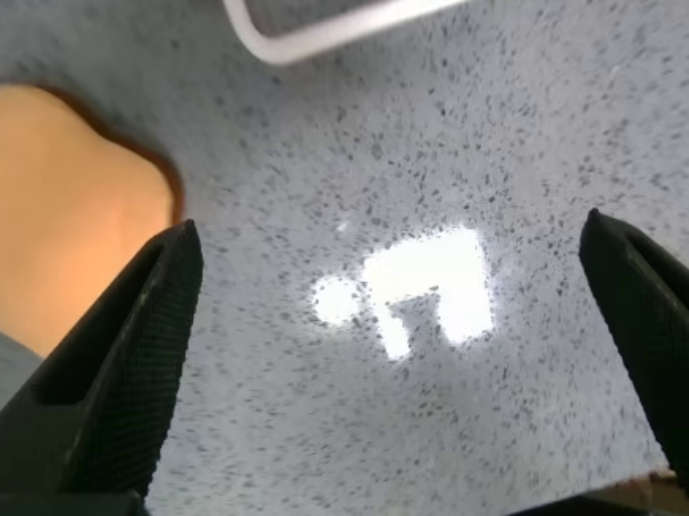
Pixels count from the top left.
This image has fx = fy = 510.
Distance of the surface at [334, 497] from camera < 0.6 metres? Yes.
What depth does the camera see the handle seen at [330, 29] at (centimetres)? 19.6 centimetres.
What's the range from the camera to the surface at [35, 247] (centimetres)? 23.2 centimetres.
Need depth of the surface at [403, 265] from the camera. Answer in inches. 10.6 inches.
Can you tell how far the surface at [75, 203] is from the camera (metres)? 0.227 metres.
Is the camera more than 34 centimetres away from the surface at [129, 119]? No.
